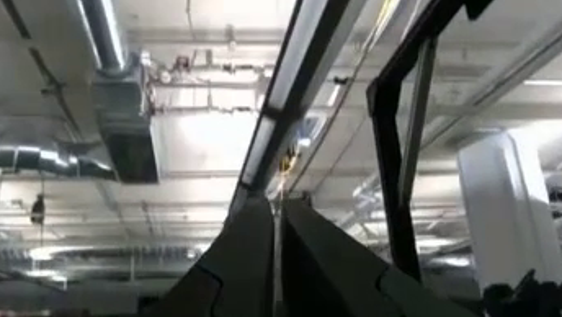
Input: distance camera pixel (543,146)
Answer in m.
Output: Depth: 4.71 m.
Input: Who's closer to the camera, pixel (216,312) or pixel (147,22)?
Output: That's pixel (216,312).
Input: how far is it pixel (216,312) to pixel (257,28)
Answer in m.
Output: Around 2.99 m.
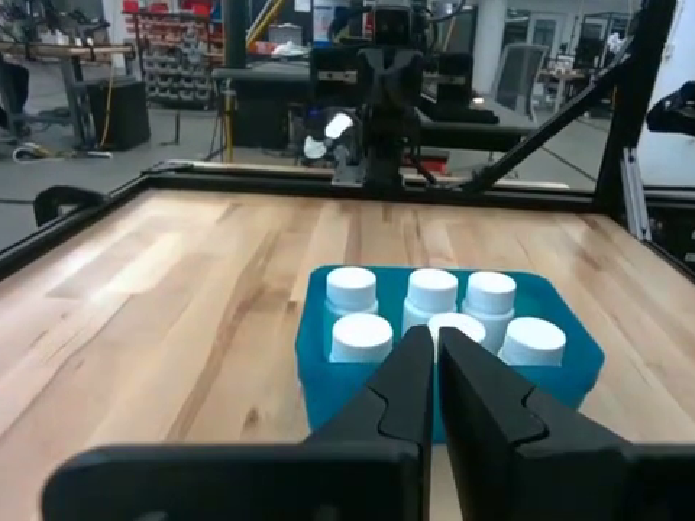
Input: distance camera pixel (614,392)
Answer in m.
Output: Depth: 0.39 m.
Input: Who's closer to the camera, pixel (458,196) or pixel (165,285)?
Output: That's pixel (165,285).
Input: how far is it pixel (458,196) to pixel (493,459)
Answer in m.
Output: Around 0.79 m.
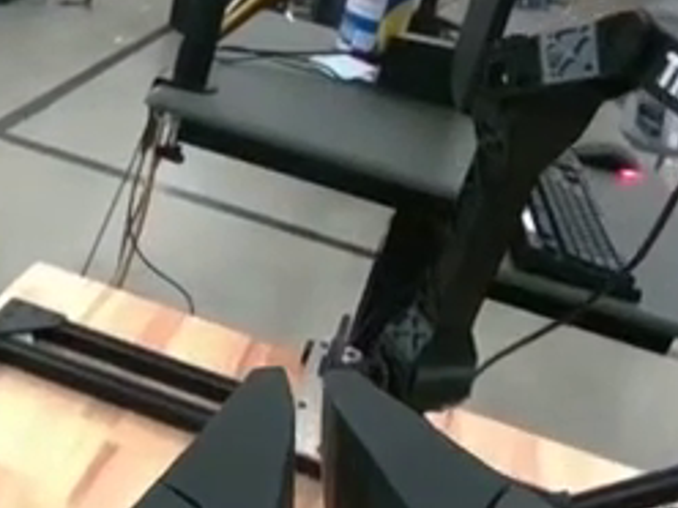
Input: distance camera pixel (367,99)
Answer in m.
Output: Depth: 1.25 m.
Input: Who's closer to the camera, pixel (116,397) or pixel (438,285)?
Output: That's pixel (438,285).
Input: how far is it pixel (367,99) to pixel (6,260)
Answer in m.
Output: Around 1.53 m.
